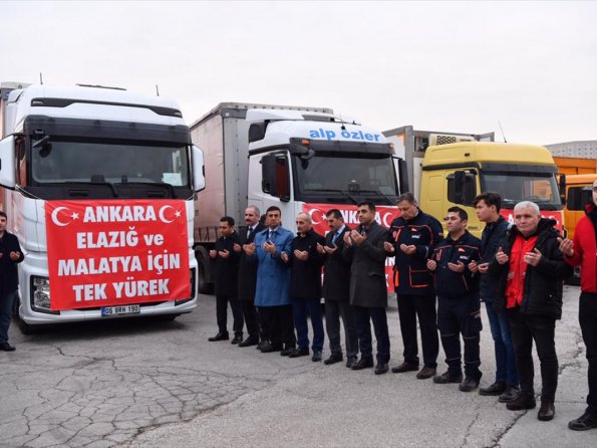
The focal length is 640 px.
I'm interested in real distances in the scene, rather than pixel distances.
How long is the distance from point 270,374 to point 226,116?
6273 mm

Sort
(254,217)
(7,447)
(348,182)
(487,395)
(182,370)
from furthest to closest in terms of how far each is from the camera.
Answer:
(348,182) → (254,217) → (182,370) → (487,395) → (7,447)

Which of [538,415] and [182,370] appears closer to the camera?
[538,415]

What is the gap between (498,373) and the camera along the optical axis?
19.4ft

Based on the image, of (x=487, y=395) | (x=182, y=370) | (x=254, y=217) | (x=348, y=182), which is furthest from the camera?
(x=348, y=182)

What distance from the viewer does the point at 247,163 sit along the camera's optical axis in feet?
38.8

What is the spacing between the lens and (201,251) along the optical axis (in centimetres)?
1338

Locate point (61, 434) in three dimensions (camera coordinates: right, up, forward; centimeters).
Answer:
(-186, -165, 506)

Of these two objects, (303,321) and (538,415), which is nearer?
(538,415)

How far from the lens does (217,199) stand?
12170 millimetres

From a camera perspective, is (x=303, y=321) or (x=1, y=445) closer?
(x=1, y=445)

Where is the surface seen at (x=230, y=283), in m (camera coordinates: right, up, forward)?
(-0.93, -0.81, 8.77)

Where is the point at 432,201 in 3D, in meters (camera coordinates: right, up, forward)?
(2.69, 0.45, 12.84)

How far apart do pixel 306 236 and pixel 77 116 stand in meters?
3.93

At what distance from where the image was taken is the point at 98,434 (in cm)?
505

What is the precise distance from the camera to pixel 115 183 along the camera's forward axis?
9226 mm

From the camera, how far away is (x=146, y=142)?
9535 mm

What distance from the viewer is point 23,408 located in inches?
229

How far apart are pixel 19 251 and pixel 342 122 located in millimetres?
5876

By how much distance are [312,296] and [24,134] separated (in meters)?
4.63

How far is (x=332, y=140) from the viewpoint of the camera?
10.6m

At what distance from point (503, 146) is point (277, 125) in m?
4.51

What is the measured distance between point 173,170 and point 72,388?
4079 mm
